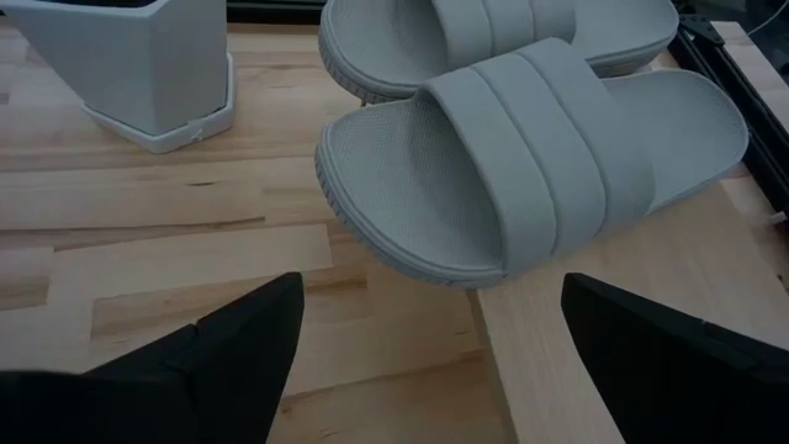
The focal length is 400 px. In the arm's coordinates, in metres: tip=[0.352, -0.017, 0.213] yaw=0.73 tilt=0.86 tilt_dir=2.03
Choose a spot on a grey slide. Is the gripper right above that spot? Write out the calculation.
Grey slide: at (481, 173)
Where the gripper would land: (326, 379)
Gap right in the picture ≈ 0.034 m
Gap up in the picture ≈ 0.063 m
Picture right, in the arm's axes = (cos(yaw), sin(yaw)) = (cos(0.73), sin(0.73)) = (0.745, 0.667)
Picture up, in the arm's axes = (-sin(yaw), cos(yaw)) = (-0.667, 0.745)
Move = gap right × picture right + gap up × picture up = 0.034 × (0.745, 0.667) + 0.063 × (-0.667, 0.745) = (-0.017, 0.070) m
Target = tip + move = (0.352, -0.017) + (-0.017, 0.070) = (0.335, 0.053) m
Distance to move = √((-0.017)² + 0.070²) = 0.072 m
Lined up (within 0.02 m)? 0.072 ≥ 0.02, so no
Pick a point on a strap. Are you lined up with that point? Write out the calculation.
Strap: at (488, 26)
Where the gripper would land: (326, 379)
Gap right in the picture ≈ 0.044 m
Gap up in the picture ≈ 0.153 m
Picture right, in the arm's axes = (cos(yaw), sin(yaw)) = (cos(0.73), sin(0.73)) = (0.745, 0.667)
Picture up, in the arm's axes = (-sin(yaw), cos(yaw)) = (-0.667, 0.745)
Move = gap right × picture right + gap up × picture up = 0.044 × (0.745, 0.667) + 0.153 × (-0.667, 0.745) = (-0.069, 0.143) m
Target = tip + move = (0.352, -0.017) + (-0.069, 0.143) = (0.283, 0.126) m
Distance to move = √((-0.069)² + 0.143²) = 0.159 m
Lined up (within 0.02 m)? 0.159 ≥ 0.02, so no
